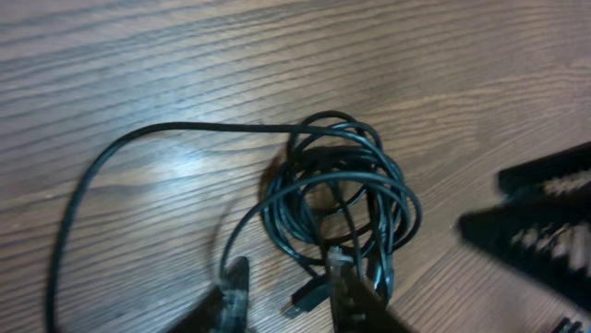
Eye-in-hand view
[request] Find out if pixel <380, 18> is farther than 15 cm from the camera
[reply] yes
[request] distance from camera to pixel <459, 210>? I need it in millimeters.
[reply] 333 mm
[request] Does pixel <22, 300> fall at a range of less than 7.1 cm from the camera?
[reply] no
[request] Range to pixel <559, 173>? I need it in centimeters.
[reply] 15.9 cm
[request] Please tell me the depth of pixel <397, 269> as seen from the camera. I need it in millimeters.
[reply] 284 mm
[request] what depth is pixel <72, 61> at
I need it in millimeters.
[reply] 167 mm
